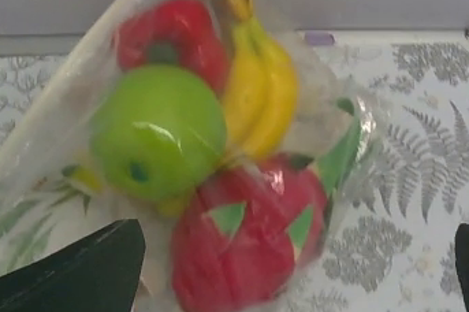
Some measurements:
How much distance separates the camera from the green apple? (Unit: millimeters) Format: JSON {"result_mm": 295}
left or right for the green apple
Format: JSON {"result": "left"}
